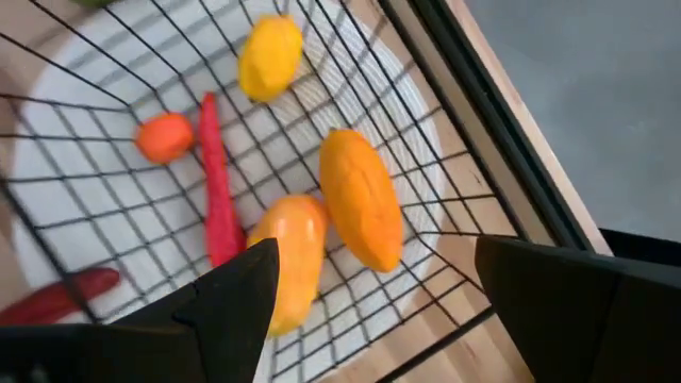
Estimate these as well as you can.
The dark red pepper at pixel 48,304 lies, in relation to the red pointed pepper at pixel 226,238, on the left side of it in the image.
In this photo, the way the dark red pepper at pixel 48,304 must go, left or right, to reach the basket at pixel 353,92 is right.
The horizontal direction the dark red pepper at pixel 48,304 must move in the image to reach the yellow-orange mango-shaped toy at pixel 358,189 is right.
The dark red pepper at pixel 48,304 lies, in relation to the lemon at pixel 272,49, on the left side of it in the image.
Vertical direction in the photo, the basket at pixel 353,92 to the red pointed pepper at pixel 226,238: down.
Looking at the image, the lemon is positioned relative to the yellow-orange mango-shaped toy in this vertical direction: up.
